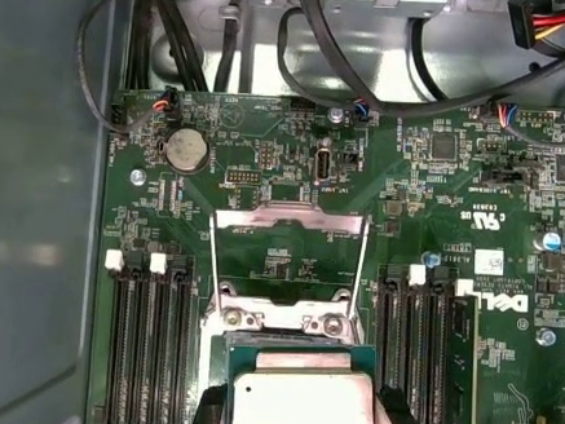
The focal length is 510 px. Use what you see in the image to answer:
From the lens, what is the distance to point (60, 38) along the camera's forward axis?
0.191 metres

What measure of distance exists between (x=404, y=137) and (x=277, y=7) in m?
0.096

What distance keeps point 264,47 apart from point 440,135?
3.92 inches

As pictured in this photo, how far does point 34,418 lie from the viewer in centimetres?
19.0

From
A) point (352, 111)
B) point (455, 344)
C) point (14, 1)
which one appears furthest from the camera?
point (352, 111)

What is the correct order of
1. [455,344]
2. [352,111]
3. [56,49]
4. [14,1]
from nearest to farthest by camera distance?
1. [14,1]
2. [56,49]
3. [455,344]
4. [352,111]

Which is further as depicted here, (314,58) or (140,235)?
(314,58)

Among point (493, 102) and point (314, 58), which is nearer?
point (493, 102)

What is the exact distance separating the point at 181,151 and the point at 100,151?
0.039m

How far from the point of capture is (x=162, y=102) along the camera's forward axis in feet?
0.747

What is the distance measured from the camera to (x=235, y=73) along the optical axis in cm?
26.6

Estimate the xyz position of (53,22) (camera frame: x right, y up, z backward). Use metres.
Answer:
(-0.085, 0.071, -0.184)

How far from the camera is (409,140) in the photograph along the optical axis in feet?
0.815

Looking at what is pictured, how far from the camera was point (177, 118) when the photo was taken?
0.811 ft

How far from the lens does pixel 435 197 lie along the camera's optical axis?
246mm

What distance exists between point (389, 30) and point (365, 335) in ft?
0.504

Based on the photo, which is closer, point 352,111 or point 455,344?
point 455,344

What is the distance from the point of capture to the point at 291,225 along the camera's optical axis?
0.800 ft

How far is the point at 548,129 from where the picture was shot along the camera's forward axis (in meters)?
0.249

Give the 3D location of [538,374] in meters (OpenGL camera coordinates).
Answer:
(0.116, -0.074, -0.241)

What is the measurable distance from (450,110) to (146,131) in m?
0.145

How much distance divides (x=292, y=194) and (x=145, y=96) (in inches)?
3.47

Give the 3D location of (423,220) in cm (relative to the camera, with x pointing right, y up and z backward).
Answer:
(6.6, -0.4, -24.5)
